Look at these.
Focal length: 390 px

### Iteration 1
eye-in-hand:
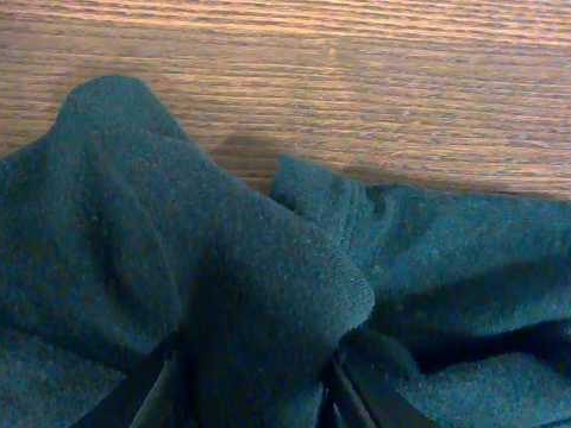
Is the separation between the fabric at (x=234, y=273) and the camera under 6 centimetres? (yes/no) No.
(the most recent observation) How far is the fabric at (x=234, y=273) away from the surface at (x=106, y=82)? 6.4 centimetres.

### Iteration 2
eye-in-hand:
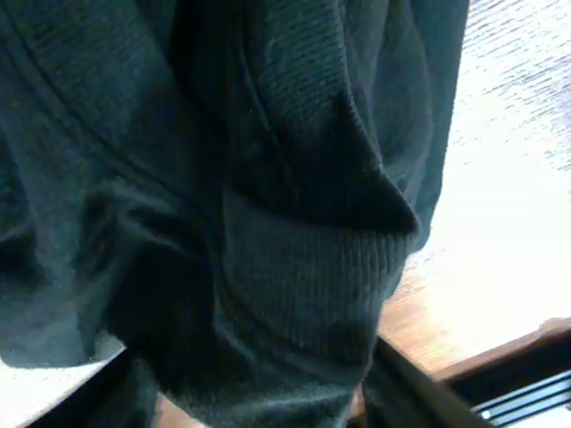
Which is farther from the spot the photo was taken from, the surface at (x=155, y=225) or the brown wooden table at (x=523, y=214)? The brown wooden table at (x=523, y=214).
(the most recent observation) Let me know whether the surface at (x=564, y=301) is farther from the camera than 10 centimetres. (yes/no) Yes.
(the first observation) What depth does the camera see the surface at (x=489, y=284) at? 11.6 centimetres.
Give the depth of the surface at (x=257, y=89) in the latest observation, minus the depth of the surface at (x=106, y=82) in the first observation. -2.1 centimetres.
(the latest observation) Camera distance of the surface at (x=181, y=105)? 9.9 centimetres.
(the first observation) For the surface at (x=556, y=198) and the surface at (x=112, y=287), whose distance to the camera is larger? The surface at (x=556, y=198).
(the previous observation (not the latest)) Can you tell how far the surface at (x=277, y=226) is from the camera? 8.8 centimetres.
